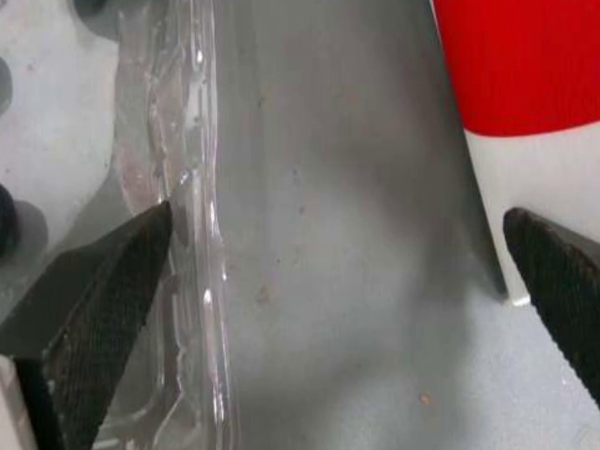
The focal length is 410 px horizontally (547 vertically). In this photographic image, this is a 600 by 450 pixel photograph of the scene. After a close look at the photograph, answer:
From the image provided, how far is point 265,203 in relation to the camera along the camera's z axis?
13.5 cm

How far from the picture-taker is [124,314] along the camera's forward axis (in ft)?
0.312

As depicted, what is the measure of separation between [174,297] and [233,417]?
32mm

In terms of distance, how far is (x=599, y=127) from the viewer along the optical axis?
88 millimetres

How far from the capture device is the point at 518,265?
11.6 cm

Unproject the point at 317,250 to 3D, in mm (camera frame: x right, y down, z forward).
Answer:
(6, 6, 134)

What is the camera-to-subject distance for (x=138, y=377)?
4.69 inches

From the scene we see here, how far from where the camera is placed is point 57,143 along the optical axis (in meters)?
0.131

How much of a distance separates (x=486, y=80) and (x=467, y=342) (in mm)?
64

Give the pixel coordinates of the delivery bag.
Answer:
(568,6)

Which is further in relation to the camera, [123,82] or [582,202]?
[123,82]

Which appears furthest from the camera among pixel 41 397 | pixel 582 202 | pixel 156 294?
pixel 156 294

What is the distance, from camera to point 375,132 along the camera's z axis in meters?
0.146

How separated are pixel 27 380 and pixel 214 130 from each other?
84mm

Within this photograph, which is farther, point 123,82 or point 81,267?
point 123,82

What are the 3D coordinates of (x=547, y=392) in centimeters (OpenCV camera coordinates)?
(8.2, 4.1, 13.3)

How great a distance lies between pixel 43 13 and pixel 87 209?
2.33 inches

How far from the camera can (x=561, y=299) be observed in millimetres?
97
